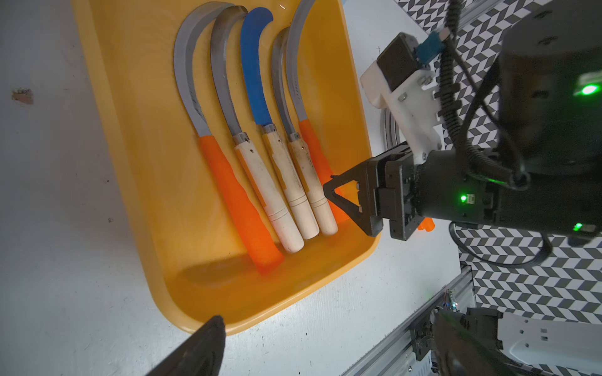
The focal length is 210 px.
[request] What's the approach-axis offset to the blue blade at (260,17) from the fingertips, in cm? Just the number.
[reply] 26.3
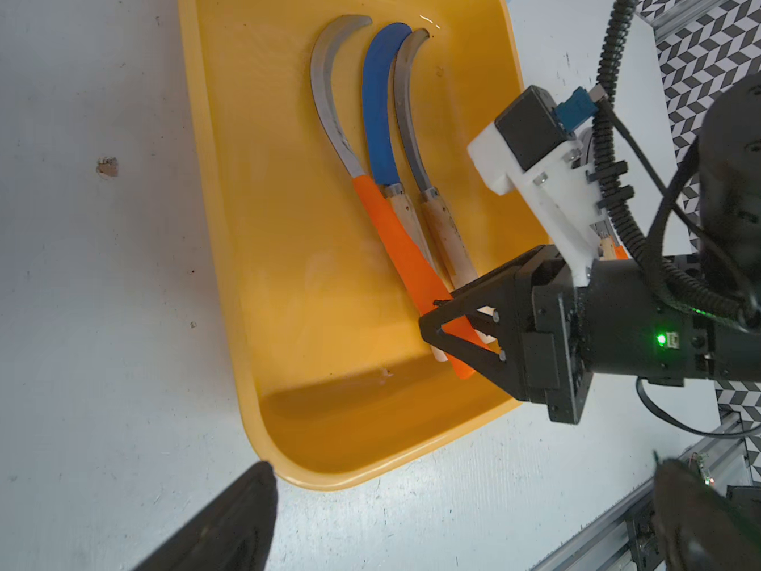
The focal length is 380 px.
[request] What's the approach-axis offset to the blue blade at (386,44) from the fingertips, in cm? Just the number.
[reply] 30.3
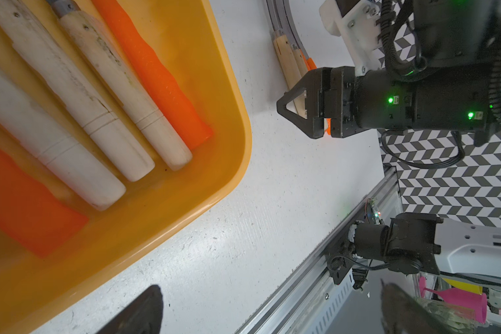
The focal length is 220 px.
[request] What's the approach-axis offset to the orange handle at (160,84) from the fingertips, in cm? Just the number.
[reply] 13.3
